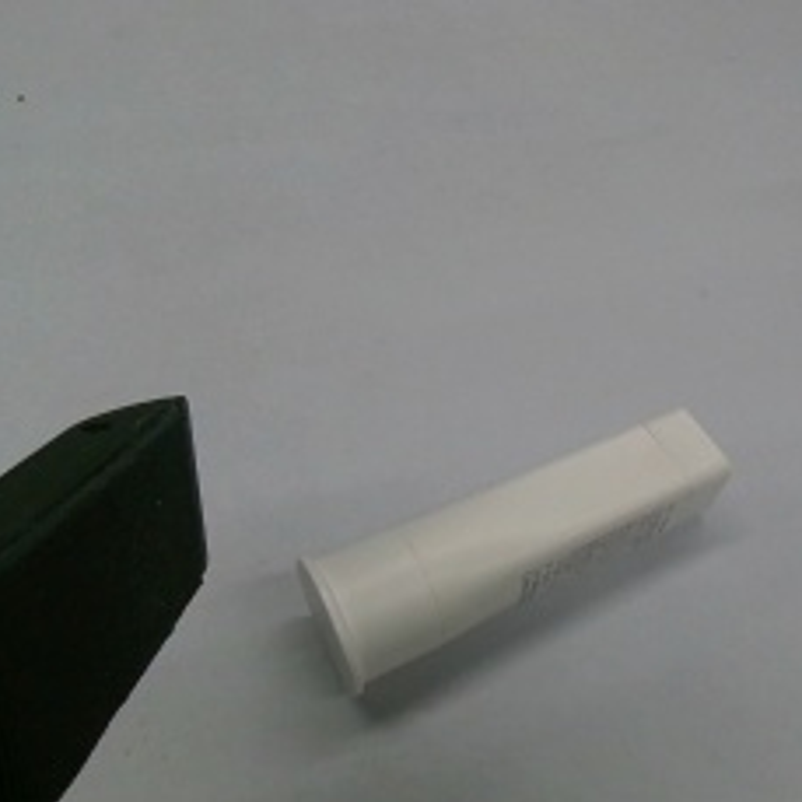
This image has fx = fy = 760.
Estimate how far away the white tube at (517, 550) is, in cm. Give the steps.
Real size ≈ 9.0 cm
Opposite edges: (325, 631), (729, 463)
Size in the image = √((729 − 325)² + (631 − 463)²) = 438 px
Depth = focal length × real size ÷ size in the image = 760 × 9.0 ÷ 438 = 15.6 cm
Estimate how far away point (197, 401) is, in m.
0.182
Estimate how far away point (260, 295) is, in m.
0.204
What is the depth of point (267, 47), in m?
0.274
